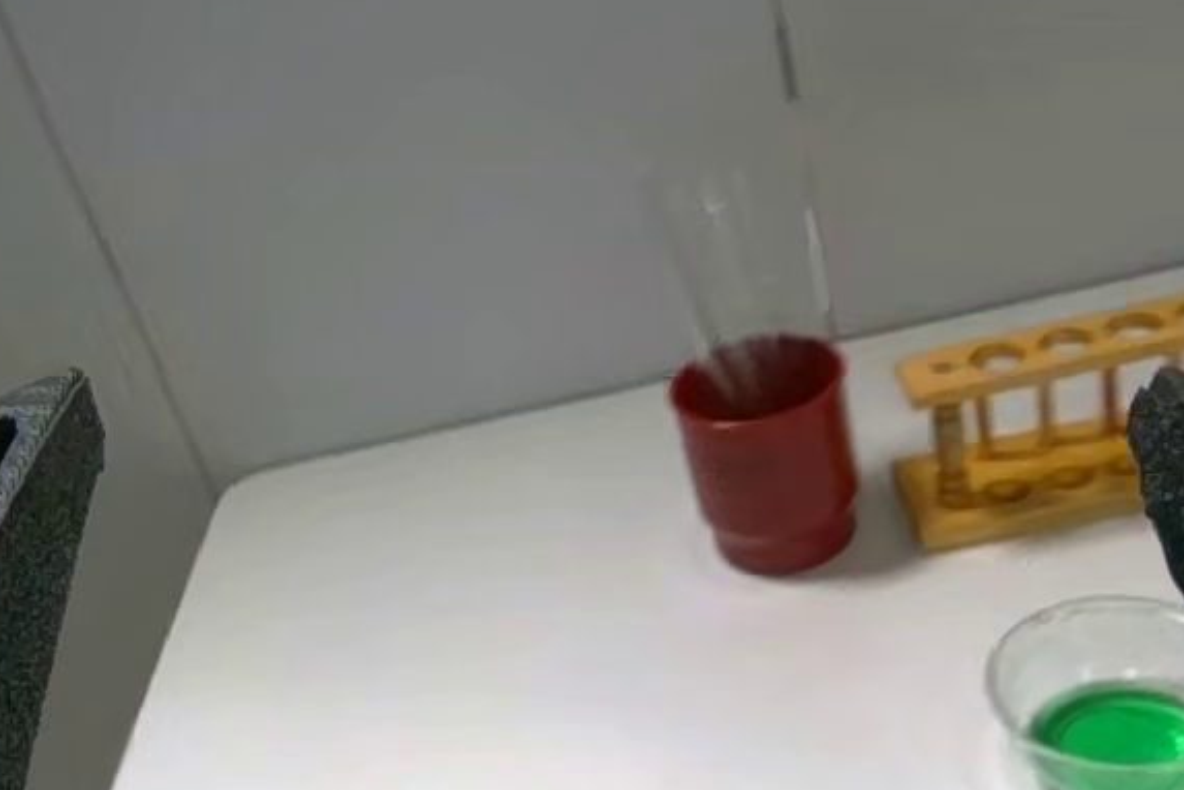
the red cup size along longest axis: 4.0 inches
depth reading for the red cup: 23.0 inches
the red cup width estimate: 2.8 inches
